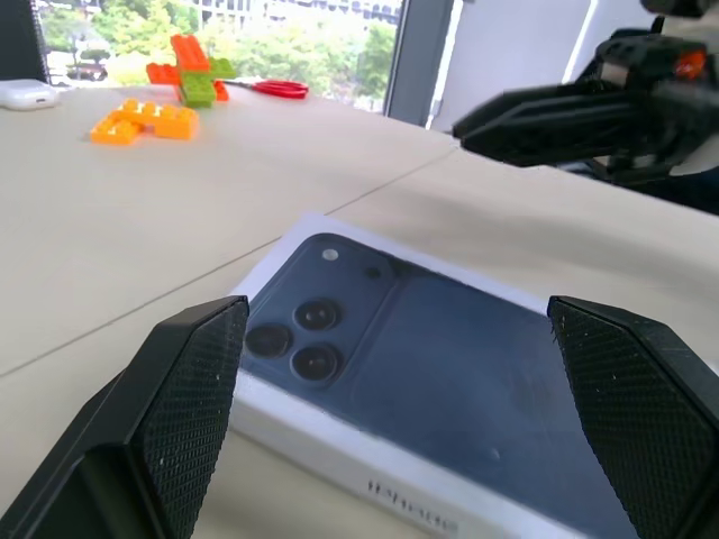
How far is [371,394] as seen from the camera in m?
0.15

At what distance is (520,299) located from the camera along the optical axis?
0.20m

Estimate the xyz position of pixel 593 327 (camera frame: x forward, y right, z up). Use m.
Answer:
(0.085, 0.045, -0.011)

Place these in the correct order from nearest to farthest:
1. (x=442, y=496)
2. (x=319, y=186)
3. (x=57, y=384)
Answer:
(x=442, y=496), (x=57, y=384), (x=319, y=186)

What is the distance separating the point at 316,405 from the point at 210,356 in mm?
69

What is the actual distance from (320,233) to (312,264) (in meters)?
0.03

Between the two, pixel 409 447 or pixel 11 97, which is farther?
pixel 11 97

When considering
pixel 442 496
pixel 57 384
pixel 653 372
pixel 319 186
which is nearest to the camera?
pixel 653 372

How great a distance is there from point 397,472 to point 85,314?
160mm

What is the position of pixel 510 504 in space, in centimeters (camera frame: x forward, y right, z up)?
(12.1, 4.2, -6.4)

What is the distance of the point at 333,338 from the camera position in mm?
162

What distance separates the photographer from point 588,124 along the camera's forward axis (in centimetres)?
19.1

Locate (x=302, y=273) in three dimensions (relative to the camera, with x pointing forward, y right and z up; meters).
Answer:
(0.193, -0.025, -0.001)

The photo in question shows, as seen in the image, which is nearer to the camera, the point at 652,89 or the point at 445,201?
the point at 652,89

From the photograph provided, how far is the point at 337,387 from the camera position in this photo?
0.15 m

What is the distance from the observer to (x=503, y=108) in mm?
199

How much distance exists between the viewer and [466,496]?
4.86 inches

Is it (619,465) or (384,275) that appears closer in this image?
(619,465)

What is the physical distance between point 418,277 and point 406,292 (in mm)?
14

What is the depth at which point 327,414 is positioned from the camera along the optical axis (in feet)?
0.46

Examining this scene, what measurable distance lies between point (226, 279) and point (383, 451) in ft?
0.45

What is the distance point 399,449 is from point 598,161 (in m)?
0.16

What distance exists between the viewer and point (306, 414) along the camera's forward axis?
14.0 cm
